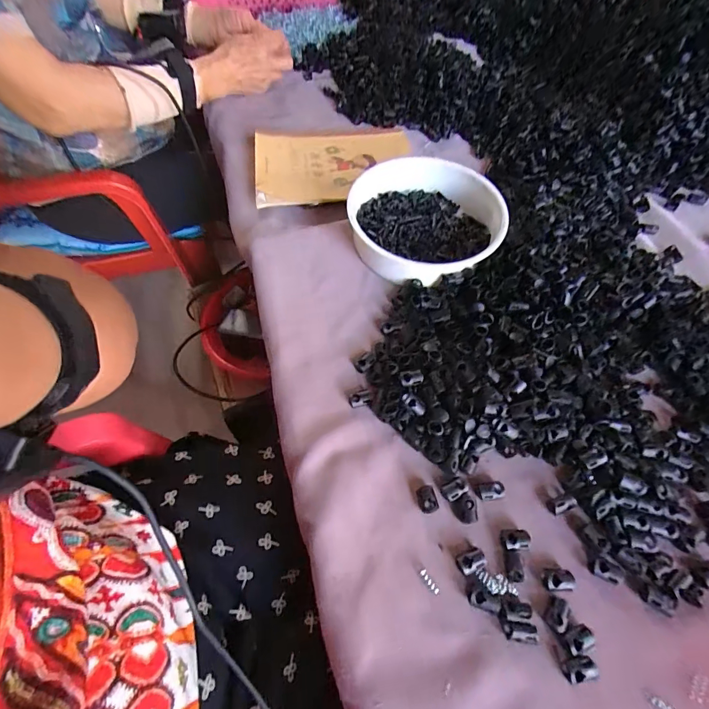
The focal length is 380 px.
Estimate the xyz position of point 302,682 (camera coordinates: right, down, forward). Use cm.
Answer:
(-4.6, 29.4, 34.3)

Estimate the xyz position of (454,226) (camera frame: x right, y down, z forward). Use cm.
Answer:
(11.0, -14.1, 42.0)

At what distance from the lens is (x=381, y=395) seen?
32.7cm

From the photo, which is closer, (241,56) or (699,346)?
(699,346)

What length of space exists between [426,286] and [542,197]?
0.178 m

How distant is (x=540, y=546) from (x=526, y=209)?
0.332 meters

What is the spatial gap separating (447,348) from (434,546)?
160 mm

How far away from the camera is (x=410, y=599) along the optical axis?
266 mm

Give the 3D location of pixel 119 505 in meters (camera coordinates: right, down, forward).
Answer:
(-0.184, 0.118, 0.300)

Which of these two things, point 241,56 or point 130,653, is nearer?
point 130,653

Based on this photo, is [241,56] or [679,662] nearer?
[679,662]

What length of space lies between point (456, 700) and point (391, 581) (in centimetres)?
7.4

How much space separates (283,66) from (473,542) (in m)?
0.692

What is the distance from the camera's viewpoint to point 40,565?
185 mm

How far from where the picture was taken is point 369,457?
309 millimetres

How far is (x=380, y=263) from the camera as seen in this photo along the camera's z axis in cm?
38.6

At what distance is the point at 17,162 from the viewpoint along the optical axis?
1.864 ft

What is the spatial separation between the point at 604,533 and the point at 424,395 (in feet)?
0.538

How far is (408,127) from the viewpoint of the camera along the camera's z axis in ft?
1.801

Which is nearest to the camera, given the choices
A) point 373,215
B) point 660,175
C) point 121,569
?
point 121,569

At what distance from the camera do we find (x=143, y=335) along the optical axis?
1.094 meters

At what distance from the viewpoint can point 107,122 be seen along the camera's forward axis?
49.5 centimetres

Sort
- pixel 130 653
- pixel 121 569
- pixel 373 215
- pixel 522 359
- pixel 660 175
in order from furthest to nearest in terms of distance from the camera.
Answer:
pixel 660 175
pixel 373 215
pixel 522 359
pixel 121 569
pixel 130 653
